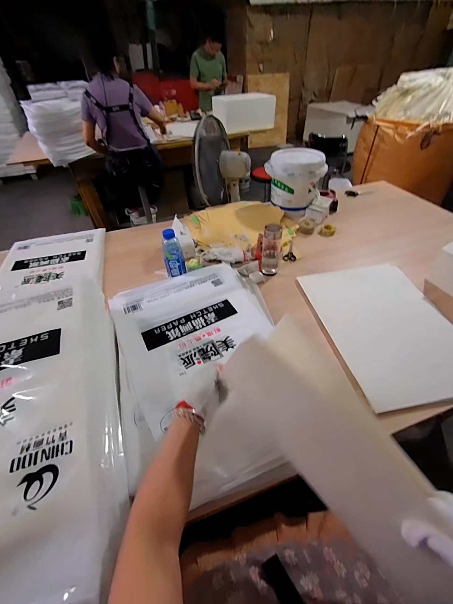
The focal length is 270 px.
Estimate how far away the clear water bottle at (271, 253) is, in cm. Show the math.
Opposite edges: (273, 223), (268, 276)
Real size across the line of sight: about 19.2 cm
Size in the image = sqrt((273 - 268)^2 + (276 - 223)^2) = 53 px
Depth = focal length * real size / size in the image = 270 * 19.2 / 53 = 97.8 cm
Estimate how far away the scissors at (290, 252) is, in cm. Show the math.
Opposite edges: (291, 242), (291, 262)
Real size across the line of sight: about 8.4 cm
Size in the image = 262 - 242 = 20 px
Depth = focal length * real size / size in the image = 270 * 8.4 / 20 = 113.4 cm
